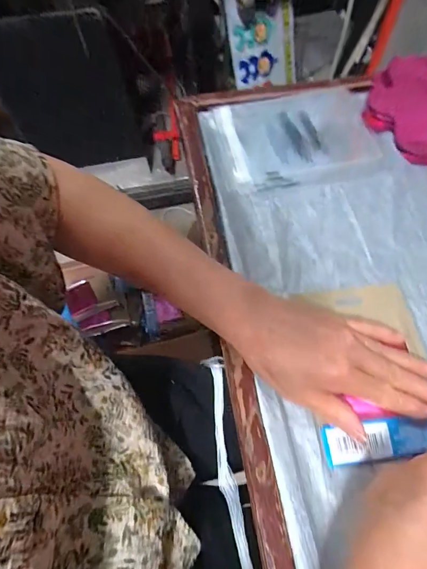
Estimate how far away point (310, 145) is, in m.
0.43
